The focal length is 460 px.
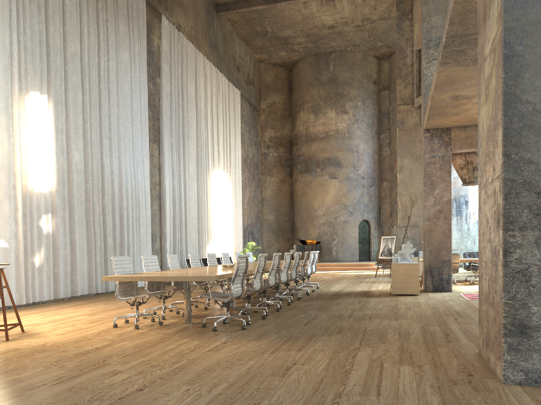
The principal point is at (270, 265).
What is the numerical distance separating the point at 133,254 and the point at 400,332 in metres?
9.17

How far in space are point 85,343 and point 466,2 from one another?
5.93 meters

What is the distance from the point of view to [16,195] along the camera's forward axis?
29.9ft

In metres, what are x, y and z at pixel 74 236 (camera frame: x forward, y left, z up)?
(10.66, 4.51, 0.66)

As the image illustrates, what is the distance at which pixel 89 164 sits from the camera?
11.2 m

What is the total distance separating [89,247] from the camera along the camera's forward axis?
11.2m

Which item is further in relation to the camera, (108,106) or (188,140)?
(188,140)

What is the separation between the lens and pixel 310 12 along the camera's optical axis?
20.6 metres

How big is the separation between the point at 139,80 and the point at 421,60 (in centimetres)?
783

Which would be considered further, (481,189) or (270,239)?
(270,239)

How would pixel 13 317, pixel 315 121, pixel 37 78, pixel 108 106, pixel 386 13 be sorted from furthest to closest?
pixel 315 121 → pixel 386 13 → pixel 108 106 → pixel 37 78 → pixel 13 317

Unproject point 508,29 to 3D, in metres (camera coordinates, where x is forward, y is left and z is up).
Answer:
(3.52, -1.80, 1.79)

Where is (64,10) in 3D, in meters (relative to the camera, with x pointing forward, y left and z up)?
(10.49, 4.65, 5.76)

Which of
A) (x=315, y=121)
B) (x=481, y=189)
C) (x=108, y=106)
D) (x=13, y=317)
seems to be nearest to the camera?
(x=481, y=189)

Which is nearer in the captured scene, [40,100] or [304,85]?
[40,100]

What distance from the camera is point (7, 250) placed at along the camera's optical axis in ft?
29.1

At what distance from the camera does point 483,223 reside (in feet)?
14.4

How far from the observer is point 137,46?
13.4 meters

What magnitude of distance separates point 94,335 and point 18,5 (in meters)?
7.33

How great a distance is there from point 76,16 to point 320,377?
10919 millimetres

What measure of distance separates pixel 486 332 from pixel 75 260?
9132mm

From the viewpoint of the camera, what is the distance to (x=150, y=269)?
25.2 ft

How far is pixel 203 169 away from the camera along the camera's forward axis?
1792cm
